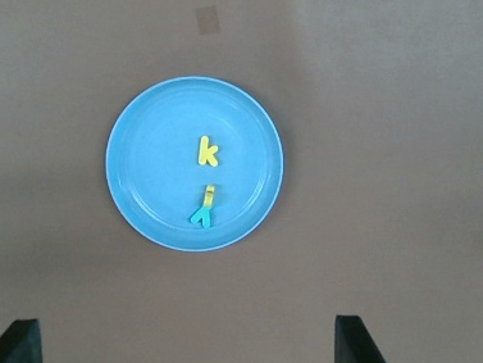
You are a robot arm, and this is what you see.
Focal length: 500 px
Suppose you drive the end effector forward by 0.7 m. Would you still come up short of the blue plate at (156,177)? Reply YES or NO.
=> NO
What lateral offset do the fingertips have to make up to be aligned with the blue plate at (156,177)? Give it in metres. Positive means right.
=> -0.065
